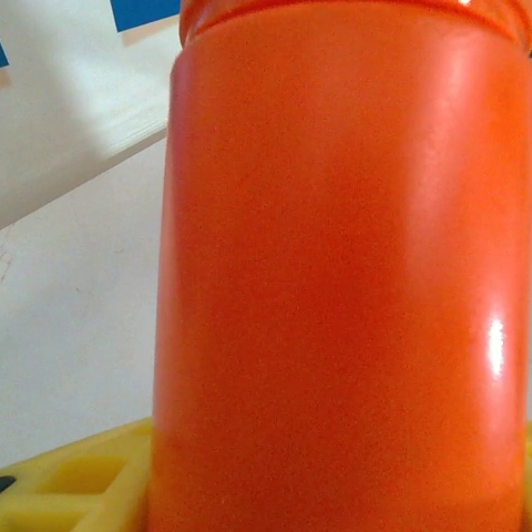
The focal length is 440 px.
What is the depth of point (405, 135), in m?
0.053
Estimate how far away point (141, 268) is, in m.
0.393
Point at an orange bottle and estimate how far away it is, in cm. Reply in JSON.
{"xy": [345, 270], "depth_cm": 5.3}
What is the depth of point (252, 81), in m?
0.055
